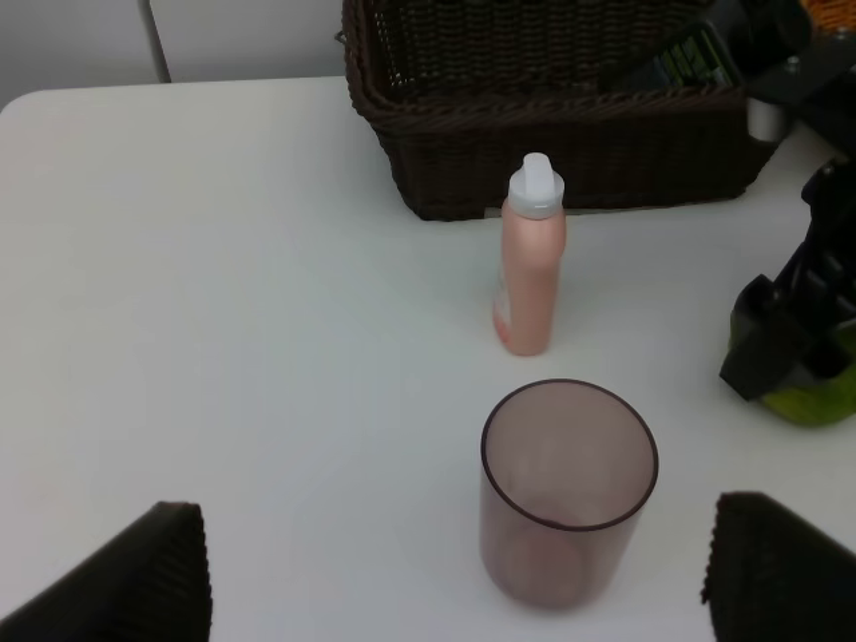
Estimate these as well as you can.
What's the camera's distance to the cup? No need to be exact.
37 centimetres
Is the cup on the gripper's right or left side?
right
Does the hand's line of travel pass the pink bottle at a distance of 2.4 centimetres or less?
nope
